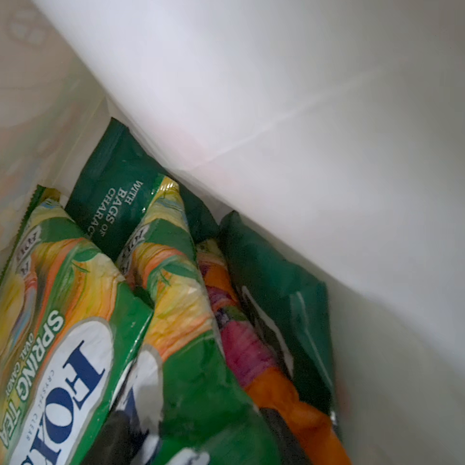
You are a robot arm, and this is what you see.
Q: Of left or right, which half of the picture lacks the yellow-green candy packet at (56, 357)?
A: right
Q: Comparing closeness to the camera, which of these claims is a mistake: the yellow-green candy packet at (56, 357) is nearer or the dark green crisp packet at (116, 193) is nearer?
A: the dark green crisp packet is nearer
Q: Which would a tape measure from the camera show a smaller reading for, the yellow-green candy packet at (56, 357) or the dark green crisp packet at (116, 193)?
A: the yellow-green candy packet
